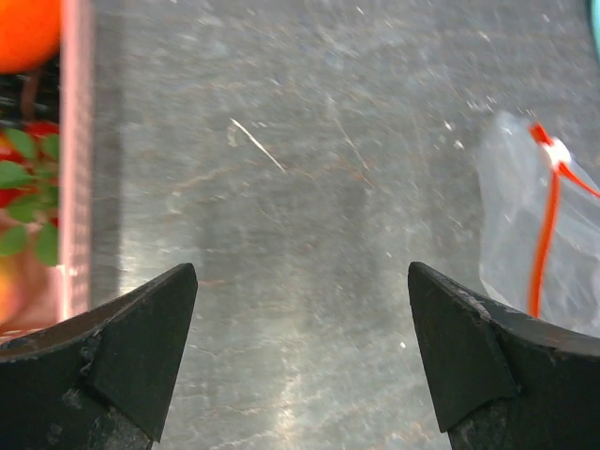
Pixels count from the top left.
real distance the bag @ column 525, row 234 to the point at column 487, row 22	26.2 cm
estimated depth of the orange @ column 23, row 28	21.5 cm
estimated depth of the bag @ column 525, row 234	44.1 cm
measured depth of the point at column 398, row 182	39.2 cm
